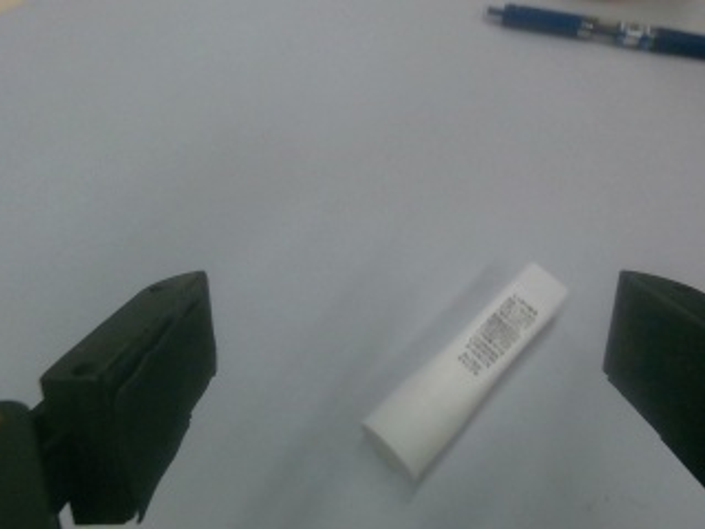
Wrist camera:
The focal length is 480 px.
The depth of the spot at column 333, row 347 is 185 mm.
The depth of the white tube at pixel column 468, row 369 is 166 mm.
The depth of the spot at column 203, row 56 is 259 mm.
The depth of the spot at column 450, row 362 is 166 mm.
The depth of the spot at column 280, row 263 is 202 mm.
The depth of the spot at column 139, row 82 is 249 mm.
